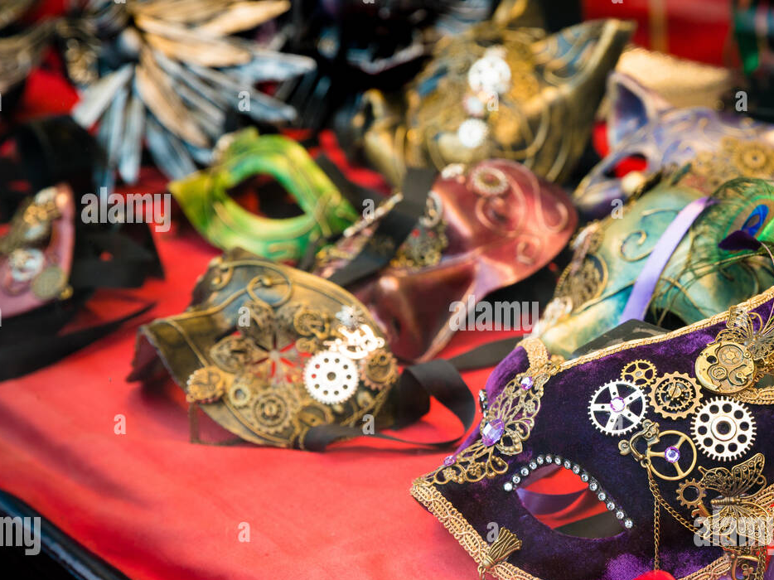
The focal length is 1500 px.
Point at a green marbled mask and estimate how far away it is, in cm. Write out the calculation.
Position in the image: (250, 225)
Endpoints: (169, 185), (356, 215)
Apparent span = √((356 - 169)² + (215 - 185)²) = 189 px
Real span ≈ 11.8 cm
Depth = focal length · real span / apparent span = 1500 · 11.8 / 189 = 93.7 cm
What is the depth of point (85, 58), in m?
1.148
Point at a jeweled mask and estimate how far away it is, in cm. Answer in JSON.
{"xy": [644, 459], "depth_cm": 60.2}
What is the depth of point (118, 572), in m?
0.692
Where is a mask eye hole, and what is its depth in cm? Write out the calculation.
Position in the image: (568, 499)
Endpoints: (516, 472), (626, 529)
Apparent span = √((626 - 516)² + (529 - 472)²) = 124 px
Real span ≈ 5.5 cm
Depth = focal length · real span / apparent span = 1500 · 5.5 / 124 = 66.5 cm
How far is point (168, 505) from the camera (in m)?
0.721
